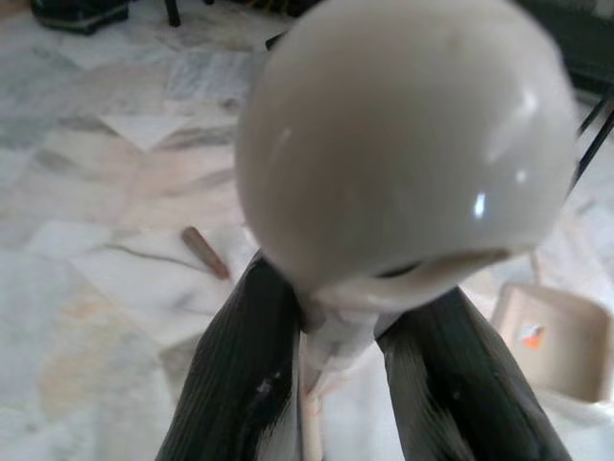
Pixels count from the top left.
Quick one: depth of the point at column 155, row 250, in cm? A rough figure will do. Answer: 95 cm, roughly.
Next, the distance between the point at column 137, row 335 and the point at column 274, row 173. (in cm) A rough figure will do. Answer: Roughly 88 cm in a straight line.
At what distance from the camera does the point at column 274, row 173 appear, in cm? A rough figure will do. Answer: It's 7 cm away.
